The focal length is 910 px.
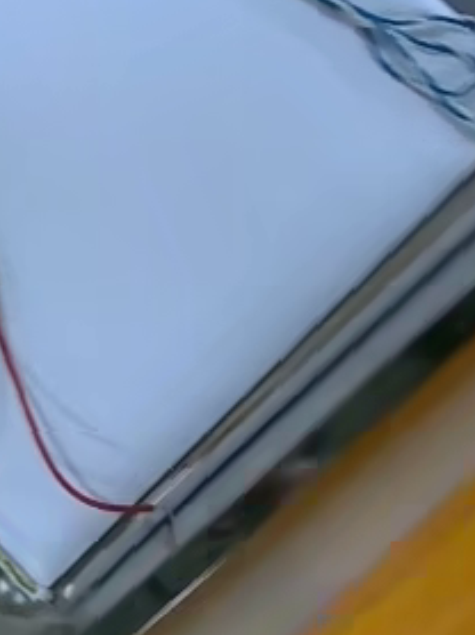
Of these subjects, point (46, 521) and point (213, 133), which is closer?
point (213, 133)

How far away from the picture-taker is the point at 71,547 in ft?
0.927

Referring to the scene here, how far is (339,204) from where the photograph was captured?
0.787 ft

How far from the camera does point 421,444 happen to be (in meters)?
0.256

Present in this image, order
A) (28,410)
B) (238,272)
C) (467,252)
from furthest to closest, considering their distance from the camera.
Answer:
1. (28,410)
2. (238,272)
3. (467,252)

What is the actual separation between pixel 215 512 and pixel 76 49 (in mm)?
130

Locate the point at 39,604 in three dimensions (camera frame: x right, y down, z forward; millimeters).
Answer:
(-62, 90, 284)

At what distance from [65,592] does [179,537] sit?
56 millimetres

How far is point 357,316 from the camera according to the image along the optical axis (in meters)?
0.244

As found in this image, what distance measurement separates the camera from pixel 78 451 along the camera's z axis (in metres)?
0.273

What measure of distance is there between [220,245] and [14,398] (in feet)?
0.265

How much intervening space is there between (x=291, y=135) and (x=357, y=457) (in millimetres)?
93

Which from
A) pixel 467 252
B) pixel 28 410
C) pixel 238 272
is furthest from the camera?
pixel 28 410

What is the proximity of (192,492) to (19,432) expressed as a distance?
5.8 centimetres

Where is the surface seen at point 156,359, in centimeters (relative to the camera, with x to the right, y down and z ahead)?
(-2.4, 1.2, 26.1)

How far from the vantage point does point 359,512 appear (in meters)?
0.265

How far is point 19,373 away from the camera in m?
0.270

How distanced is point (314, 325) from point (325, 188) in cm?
3.8

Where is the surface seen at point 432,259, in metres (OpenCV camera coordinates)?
(0.050, -0.015, 0.233)

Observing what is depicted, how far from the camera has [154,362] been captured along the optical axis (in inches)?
10.27

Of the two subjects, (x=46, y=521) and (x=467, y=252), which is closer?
(x=467, y=252)

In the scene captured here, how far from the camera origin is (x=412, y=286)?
234 millimetres
